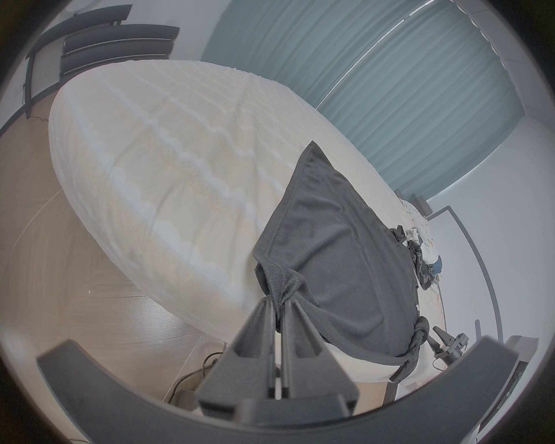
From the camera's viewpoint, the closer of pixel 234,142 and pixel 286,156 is pixel 234,142.
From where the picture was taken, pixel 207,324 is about 14 cm away.
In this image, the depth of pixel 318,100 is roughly 123 cm.
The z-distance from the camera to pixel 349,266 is 21 cm.
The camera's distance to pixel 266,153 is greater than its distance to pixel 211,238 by 12 cm.
